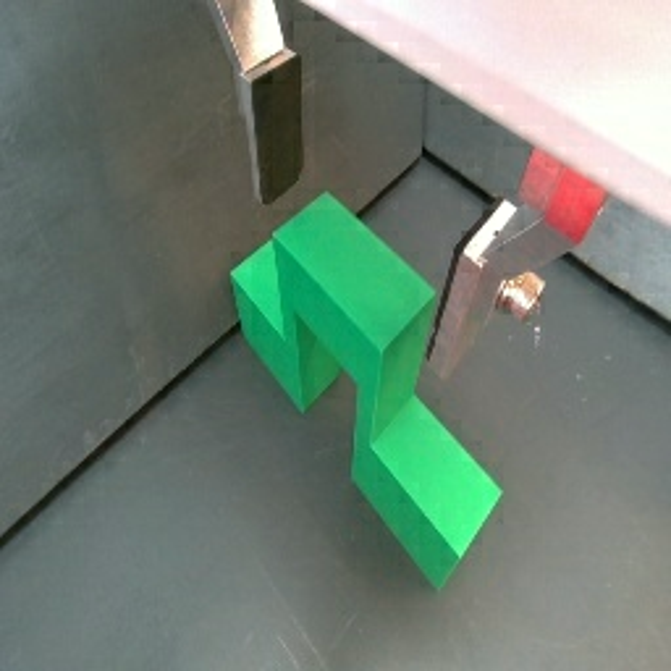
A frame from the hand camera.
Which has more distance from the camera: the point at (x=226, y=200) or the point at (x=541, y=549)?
The point at (x=226, y=200)
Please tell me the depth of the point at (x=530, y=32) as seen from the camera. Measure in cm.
6.4 centimeters
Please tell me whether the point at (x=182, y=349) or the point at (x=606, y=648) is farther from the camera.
The point at (x=182, y=349)
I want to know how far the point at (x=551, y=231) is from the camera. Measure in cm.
9.7 centimeters
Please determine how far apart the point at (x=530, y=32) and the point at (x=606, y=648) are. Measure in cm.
21.1 centimeters
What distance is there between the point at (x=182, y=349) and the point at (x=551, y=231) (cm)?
20.5 centimeters
